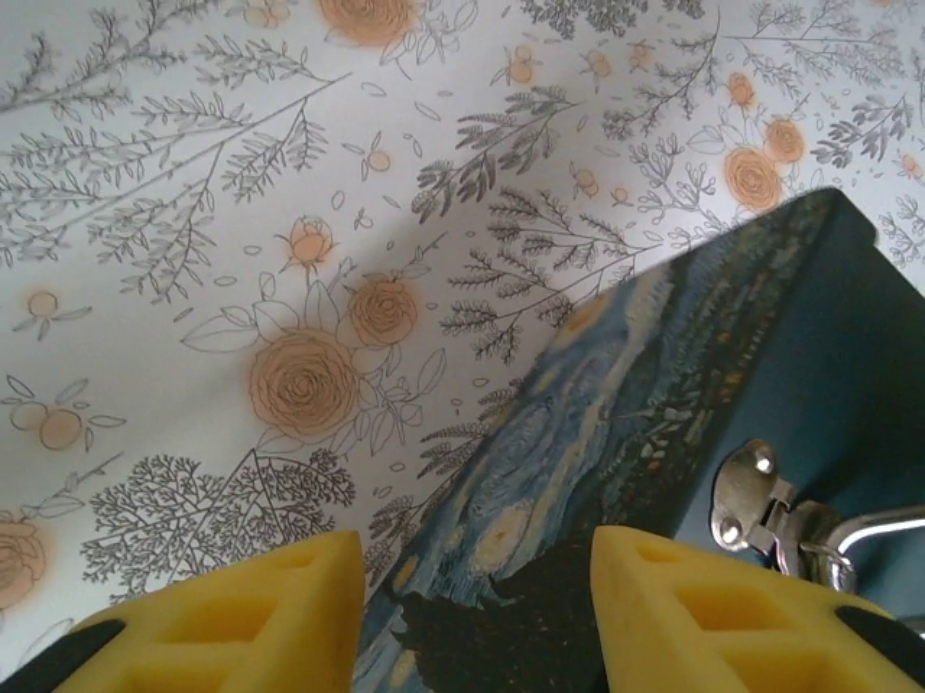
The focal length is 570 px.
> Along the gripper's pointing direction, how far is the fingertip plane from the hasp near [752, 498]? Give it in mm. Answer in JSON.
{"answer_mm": 12}
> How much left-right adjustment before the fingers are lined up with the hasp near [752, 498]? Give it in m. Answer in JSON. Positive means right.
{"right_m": 0.051}
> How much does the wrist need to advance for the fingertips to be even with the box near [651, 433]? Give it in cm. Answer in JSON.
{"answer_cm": 3.3}
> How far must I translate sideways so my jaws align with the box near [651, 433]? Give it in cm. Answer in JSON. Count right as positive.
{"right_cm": 3.8}
